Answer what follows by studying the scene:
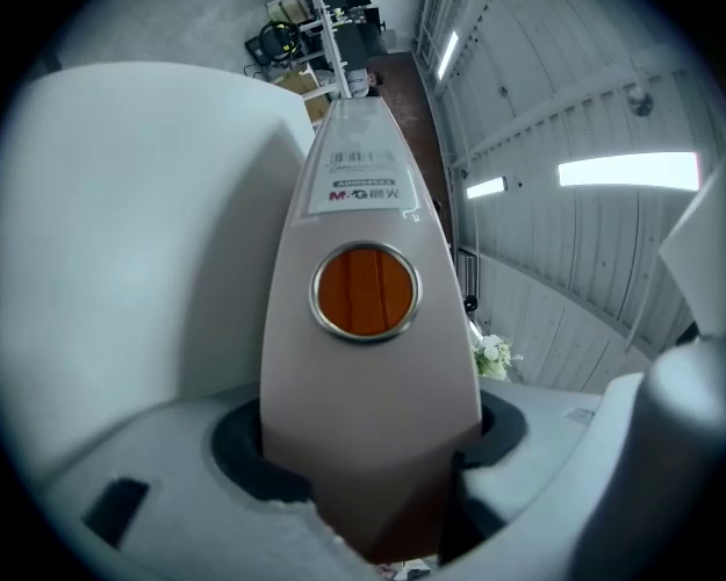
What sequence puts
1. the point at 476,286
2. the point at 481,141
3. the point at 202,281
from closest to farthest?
1. the point at 202,281
2. the point at 481,141
3. the point at 476,286

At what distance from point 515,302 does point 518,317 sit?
27.5cm

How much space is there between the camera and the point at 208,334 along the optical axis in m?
0.073

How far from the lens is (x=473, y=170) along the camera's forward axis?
2.895 m

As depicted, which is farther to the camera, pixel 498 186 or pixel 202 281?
pixel 498 186

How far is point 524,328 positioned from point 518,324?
0.158 meters

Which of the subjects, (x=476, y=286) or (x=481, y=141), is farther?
(x=476, y=286)

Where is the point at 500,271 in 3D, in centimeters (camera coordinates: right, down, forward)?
(265.4, -36.9, 287.5)

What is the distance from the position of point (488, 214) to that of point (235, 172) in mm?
4003

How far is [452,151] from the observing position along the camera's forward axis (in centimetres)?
337.6

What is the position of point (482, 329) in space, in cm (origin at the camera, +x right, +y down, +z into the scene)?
(310.5, 102.1, 398.3)

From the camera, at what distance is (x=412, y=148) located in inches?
134.54

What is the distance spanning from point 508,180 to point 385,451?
348.4cm

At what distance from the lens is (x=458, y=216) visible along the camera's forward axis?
404.8 centimetres

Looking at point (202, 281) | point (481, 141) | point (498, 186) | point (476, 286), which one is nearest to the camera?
point (202, 281)

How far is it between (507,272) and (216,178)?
3.743 m

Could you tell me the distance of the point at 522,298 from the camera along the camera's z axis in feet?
7.607

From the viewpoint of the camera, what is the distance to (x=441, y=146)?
3345 millimetres

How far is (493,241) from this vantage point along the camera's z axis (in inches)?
114.42

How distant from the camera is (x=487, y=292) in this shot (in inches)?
139.02

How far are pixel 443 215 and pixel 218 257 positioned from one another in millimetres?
4930

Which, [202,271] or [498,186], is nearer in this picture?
[202,271]

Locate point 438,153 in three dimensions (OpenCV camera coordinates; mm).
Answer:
(1846, -3366, 3458)
